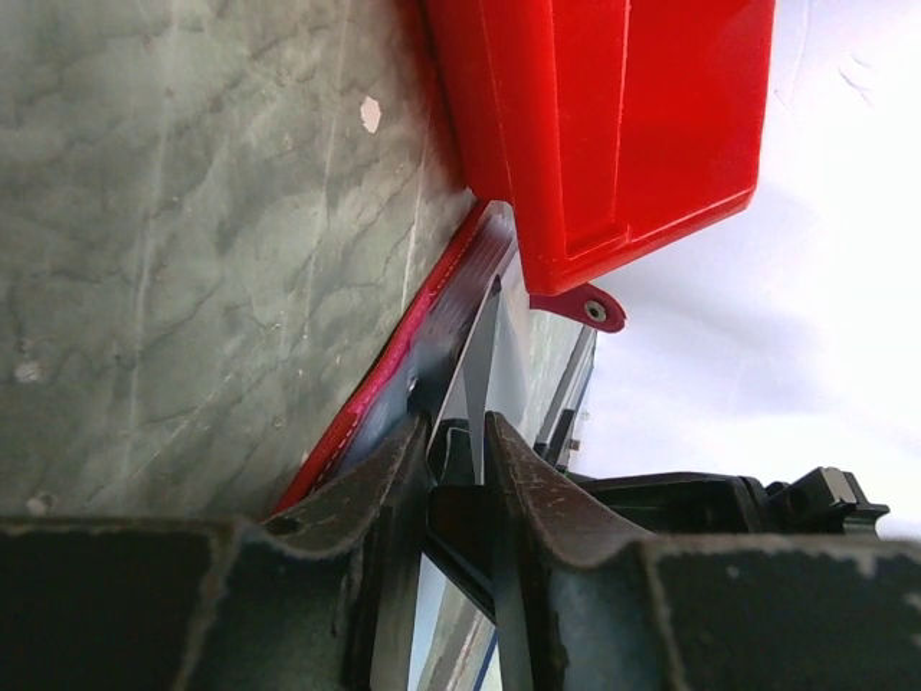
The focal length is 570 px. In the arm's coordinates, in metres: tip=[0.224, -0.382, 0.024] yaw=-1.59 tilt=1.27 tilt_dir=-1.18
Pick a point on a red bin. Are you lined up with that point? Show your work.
Red bin: at (609, 115)
Where the gripper would land if it went straight down: (442, 416)
Error right in the picture ≈ 0.013 m
Error up in the picture ≈ 0.074 m
Picture right, in the arm's axes = (cos(yaw), sin(yaw)) = (cos(-1.59), sin(-1.59)) = (-0.019, -1.000)
Picture up, in the arm's axes = (-sin(yaw), cos(yaw)) = (1.000, -0.019)
Move = error right × picture right + error up × picture up = 0.013 × (-0.019, -1.000) + 0.074 × (1.000, -0.019) = (0.074, -0.014) m
Target = tip + move = (0.224, -0.382) + (0.074, -0.014) = (0.298, -0.396) m
Length of the move = √(0.074² + (-0.014)²) = 0.075 m
Lined up (within 0.02 m)? 0.075 ≥ 0.02, so no
